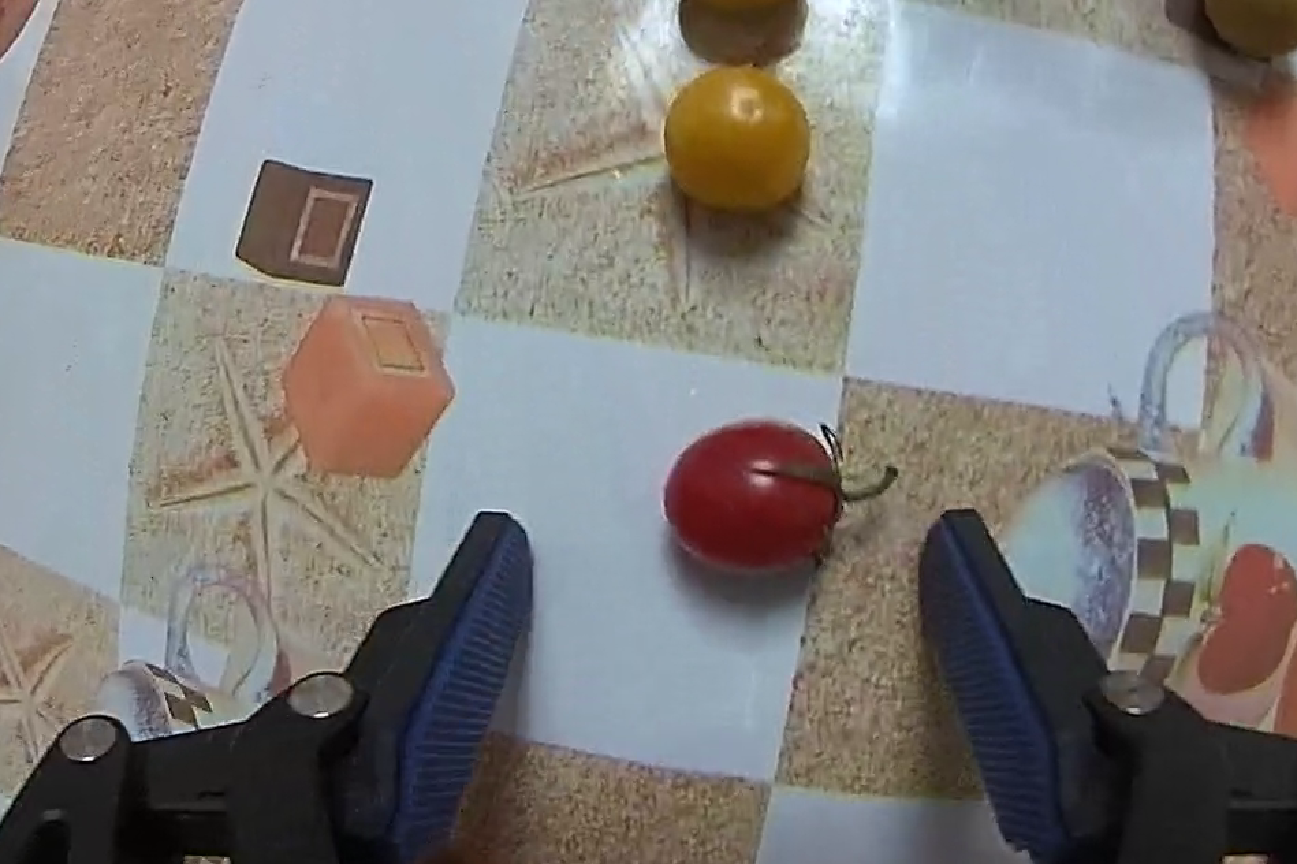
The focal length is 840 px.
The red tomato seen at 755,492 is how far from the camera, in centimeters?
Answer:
10.7 cm, roughly.
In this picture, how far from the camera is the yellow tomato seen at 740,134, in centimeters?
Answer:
The camera is 11.5 cm from the yellow tomato seen at 740,134.
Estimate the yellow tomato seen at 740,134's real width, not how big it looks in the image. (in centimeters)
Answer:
About 2.0 cm across.
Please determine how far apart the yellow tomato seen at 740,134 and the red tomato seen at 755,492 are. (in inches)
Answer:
Around 1.9 in, point to point.
